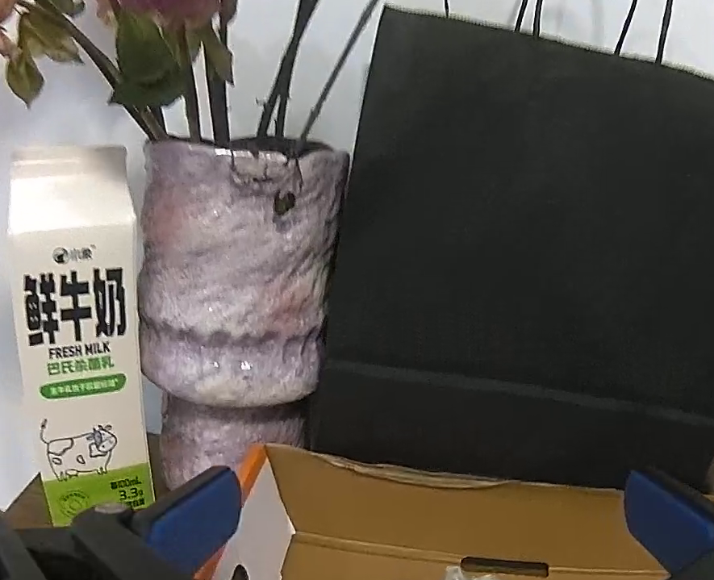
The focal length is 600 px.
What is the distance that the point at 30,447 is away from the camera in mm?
523

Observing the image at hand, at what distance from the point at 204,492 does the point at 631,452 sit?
0.969ft

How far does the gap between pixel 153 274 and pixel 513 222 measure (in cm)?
20.1

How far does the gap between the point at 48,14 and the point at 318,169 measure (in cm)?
17.2

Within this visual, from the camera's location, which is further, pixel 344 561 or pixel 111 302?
pixel 344 561

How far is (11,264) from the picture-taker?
0.902 feet

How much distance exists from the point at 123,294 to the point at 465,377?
19.7cm

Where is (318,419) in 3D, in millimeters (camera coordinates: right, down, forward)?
(-24, 75, 349)

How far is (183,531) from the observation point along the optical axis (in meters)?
0.11

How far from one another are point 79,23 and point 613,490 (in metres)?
0.44

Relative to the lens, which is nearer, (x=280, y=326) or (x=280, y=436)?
(x=280, y=326)

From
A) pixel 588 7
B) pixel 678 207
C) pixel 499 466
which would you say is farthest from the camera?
pixel 588 7

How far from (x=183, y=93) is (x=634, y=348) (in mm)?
289

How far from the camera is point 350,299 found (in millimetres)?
333

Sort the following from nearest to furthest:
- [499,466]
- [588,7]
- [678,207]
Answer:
[678,207] < [499,466] < [588,7]

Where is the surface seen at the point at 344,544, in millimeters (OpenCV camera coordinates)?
(-11, 160, 358)

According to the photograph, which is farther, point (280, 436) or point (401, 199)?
point (280, 436)

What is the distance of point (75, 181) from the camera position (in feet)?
0.99

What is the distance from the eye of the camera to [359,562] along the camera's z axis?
34.8 cm

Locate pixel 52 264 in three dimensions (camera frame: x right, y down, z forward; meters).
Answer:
(-0.160, -0.015, 0.286)

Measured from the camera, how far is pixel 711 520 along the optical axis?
0.284 ft

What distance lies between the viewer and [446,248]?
1.053 ft

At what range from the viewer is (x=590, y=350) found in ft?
1.06
